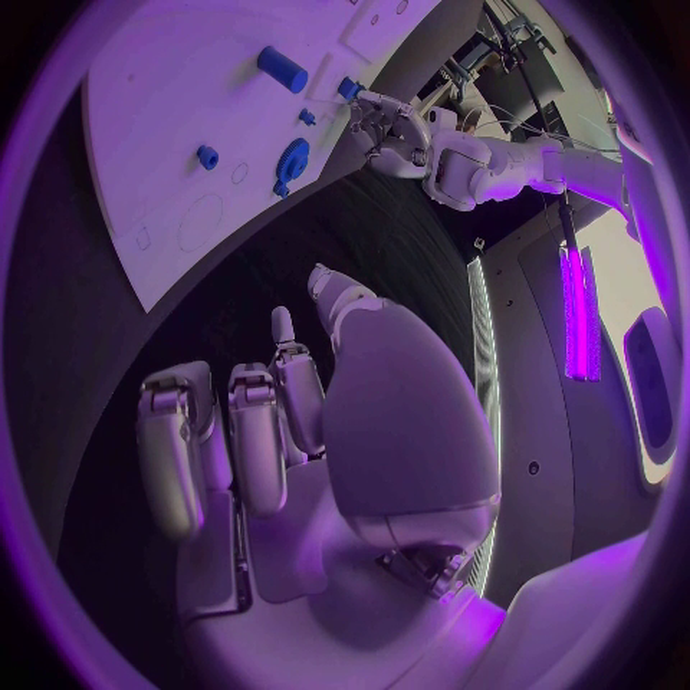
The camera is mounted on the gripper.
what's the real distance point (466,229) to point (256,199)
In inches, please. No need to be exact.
~121 inches.
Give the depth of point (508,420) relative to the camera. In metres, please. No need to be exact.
~1.08 metres.
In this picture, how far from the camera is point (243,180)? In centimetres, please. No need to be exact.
~18 centimetres.
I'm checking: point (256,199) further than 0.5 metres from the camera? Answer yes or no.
No.
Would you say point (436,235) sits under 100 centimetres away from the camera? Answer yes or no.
No.
